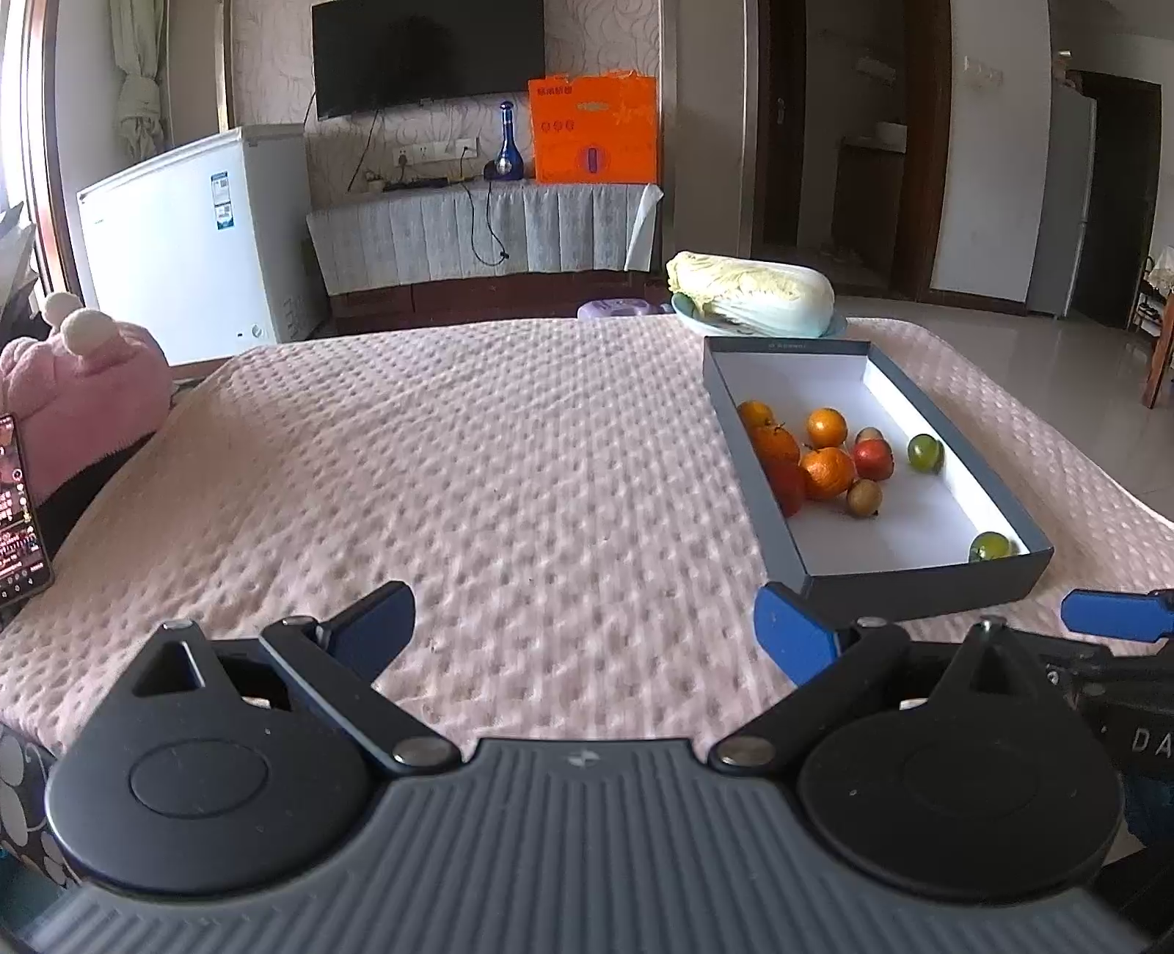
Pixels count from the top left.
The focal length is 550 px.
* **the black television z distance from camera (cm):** 157
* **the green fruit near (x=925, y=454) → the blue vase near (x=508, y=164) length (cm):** 190
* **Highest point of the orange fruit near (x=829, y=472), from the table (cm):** 4
